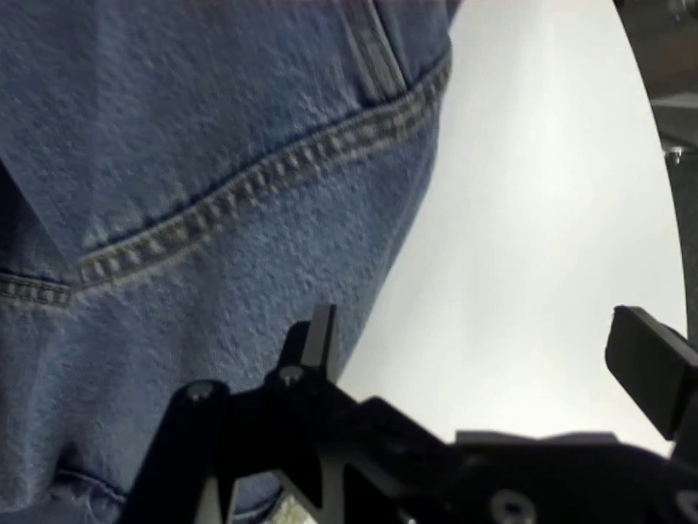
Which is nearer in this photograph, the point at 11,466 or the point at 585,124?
the point at 11,466

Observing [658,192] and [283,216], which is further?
[658,192]

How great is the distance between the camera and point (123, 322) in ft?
0.591

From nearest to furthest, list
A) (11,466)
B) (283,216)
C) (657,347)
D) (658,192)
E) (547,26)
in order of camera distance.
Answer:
(657,347)
(283,216)
(11,466)
(547,26)
(658,192)

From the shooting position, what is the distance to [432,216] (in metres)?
0.333

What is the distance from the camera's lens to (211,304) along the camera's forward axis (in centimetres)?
18.9

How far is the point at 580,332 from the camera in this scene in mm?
371

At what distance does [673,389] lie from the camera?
121 millimetres

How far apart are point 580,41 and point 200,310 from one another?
1.030ft

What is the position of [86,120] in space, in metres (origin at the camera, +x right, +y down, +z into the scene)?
(-0.108, -0.059, 0.211)

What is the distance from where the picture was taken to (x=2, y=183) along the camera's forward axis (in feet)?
0.780

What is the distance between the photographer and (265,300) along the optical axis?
0.658 ft

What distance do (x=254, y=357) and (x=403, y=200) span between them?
0.089m

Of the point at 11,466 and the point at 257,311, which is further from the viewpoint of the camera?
the point at 11,466

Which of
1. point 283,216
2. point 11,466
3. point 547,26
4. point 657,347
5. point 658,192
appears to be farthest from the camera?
point 658,192

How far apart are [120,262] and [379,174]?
100mm

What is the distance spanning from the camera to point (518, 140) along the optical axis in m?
0.337

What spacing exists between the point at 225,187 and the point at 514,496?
0.141 meters

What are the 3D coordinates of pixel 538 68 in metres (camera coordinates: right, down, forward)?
(0.128, -0.131, 0.331)

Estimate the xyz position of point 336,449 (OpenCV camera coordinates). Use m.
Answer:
(-0.002, 0.034, 0.090)

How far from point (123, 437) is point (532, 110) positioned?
1.017 feet

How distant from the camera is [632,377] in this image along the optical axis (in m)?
0.141

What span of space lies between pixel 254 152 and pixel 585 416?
33.4 centimetres
